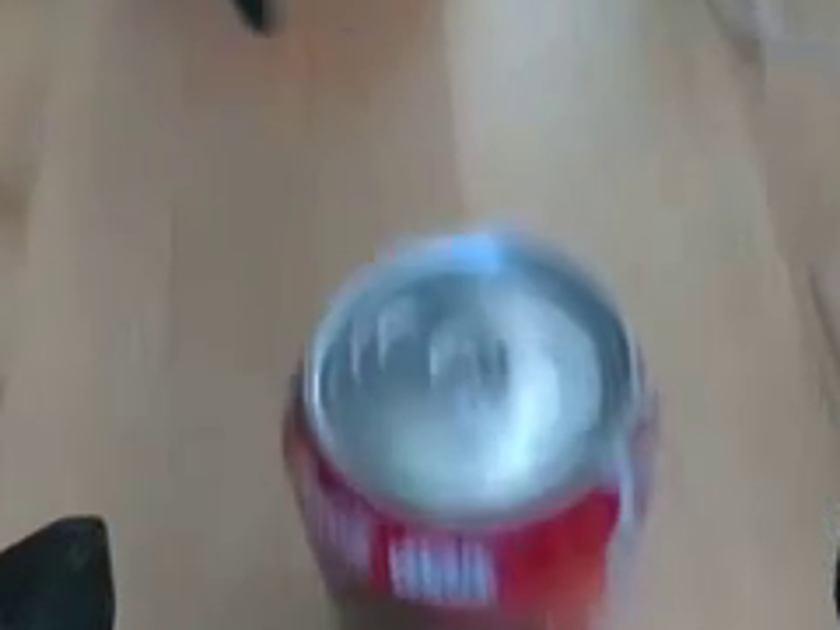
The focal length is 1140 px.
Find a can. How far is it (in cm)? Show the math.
Pixel: (474, 474)
Edge pixels: (284, 461), (647, 495)
Size in pixels = sqrt((647 - 284)**2 + (495 - 461)**2) = 365 px
Physical size ~ 6.2 cm
Distance from the camera = focal length * physical size / size in pixels = 1140 * 6.2 / 365 = 19.4 cm
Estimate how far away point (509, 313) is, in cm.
19.3
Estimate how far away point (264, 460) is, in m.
0.32
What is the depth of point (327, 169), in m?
0.37
